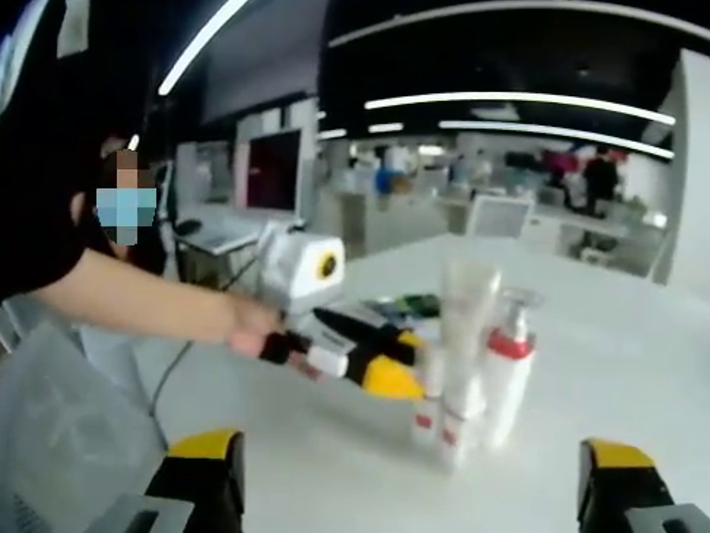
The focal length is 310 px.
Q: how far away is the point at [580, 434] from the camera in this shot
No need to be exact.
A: roughly 24 cm
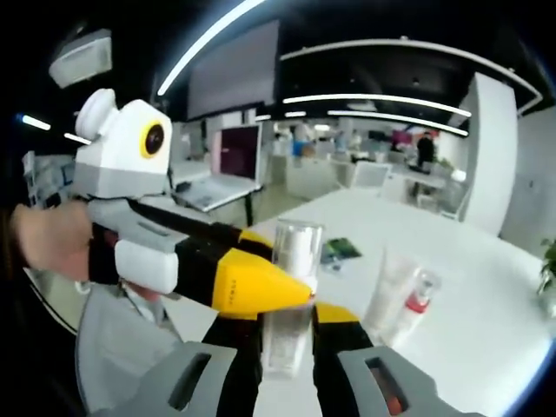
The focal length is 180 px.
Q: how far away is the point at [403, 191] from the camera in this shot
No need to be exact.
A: roughly 209 cm
